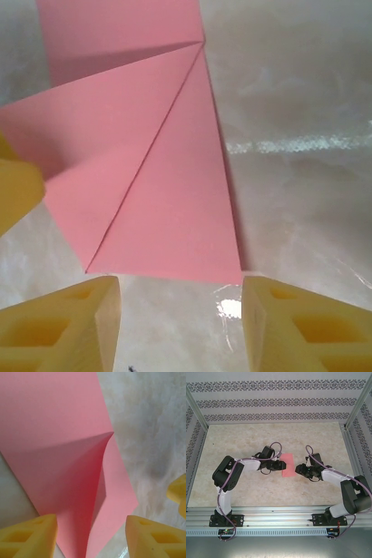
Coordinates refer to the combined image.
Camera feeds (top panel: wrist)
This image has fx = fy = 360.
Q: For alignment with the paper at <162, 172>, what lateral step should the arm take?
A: left by 8 mm
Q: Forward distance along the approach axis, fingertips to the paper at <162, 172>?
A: ~63 mm
